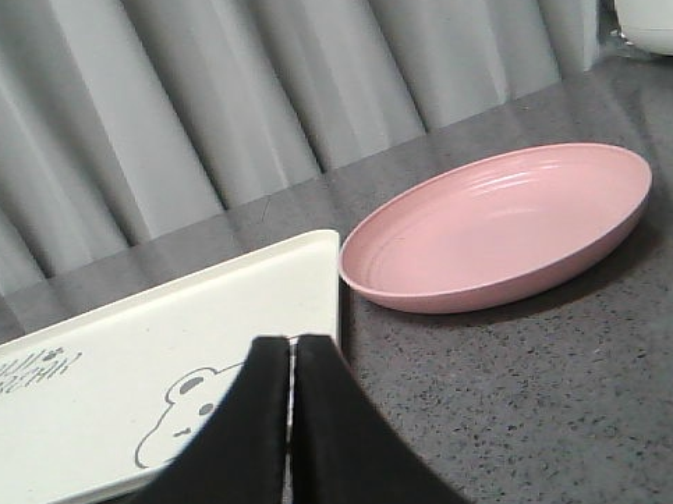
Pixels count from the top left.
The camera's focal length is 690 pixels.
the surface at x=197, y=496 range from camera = 7.1 centimeters
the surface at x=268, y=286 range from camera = 54.2 centimeters
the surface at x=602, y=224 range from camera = 41.7 centimeters
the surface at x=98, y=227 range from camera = 83.4 centimeters
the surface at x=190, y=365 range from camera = 46.9 centimeters
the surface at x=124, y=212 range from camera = 84.1 centimeters
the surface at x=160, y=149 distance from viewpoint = 79.2 centimeters
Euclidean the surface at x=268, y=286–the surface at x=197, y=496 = 47.3 centimeters
